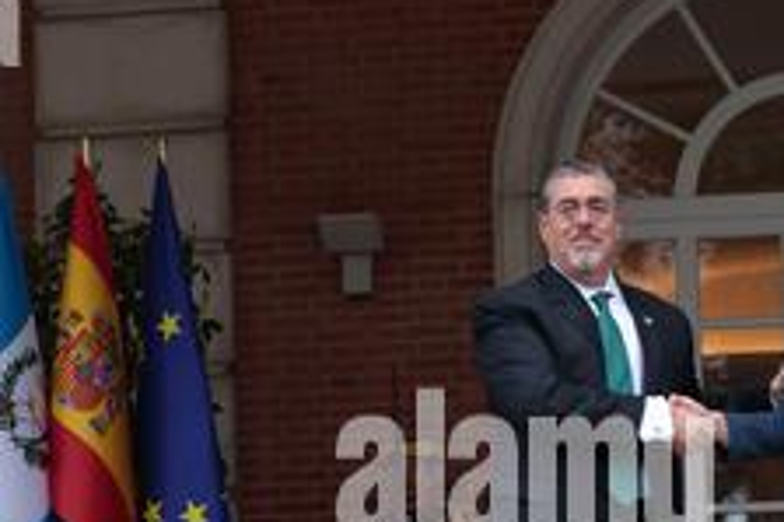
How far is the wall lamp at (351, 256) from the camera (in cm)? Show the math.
Endpoints: (350, 212), (350, 298)
Real span ≈ 33.3 cm
Span in the image = 298 − 212 = 86 px
Focal length ≈ 2900 px
Depth = focal length × real span / span in the image = 2900 × 33.3 / 86 = 1122.9 cm
